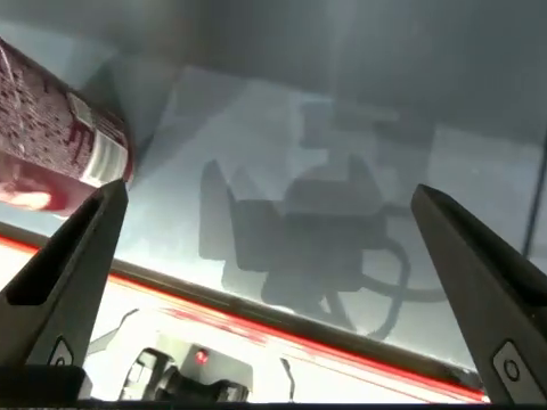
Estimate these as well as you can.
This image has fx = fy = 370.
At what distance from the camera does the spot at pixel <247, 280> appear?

The range from the camera to the spot at pixel <247, 280> is 21.4 centimetres.

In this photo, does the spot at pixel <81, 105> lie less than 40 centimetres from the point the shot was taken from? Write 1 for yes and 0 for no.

1

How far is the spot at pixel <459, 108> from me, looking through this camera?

In camera coordinates, the spot at pixel <459, 108> has a depth of 20.2 centimetres.

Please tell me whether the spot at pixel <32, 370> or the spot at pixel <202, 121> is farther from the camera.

In this photo, of the spot at pixel <32, 370> and the spot at pixel <202, 121>, the more distant one is the spot at pixel <202, 121>.

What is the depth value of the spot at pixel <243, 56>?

The distance from the camera to the spot at pixel <243, 56> is 21.6 centimetres.

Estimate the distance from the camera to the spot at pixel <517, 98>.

The spot at pixel <517, 98> lies at roughly 20.0 centimetres from the camera.

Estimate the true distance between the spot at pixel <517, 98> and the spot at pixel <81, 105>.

Straight-line distance, the spot at pixel <517, 98> to the spot at pixel <81, 105>: 22.2 centimetres.

